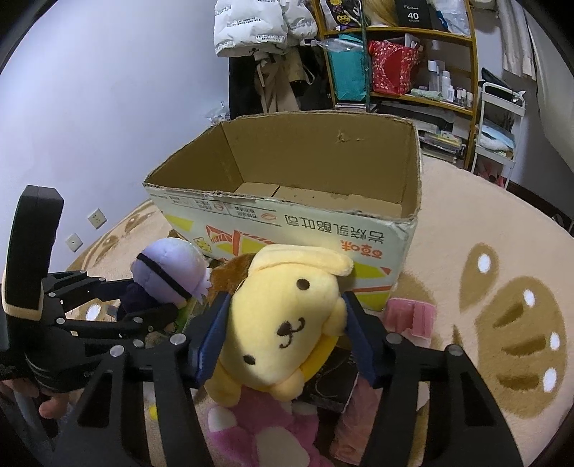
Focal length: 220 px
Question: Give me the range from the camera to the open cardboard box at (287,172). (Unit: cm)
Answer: about 28.0 centimetres

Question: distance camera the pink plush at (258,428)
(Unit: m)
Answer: about 0.096 metres

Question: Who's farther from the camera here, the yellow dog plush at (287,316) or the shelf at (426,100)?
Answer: the shelf

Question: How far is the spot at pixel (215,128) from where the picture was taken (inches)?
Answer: about 10.1 inches

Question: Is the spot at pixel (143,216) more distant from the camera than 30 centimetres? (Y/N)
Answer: Y

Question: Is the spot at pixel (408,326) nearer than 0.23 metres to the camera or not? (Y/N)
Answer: Y

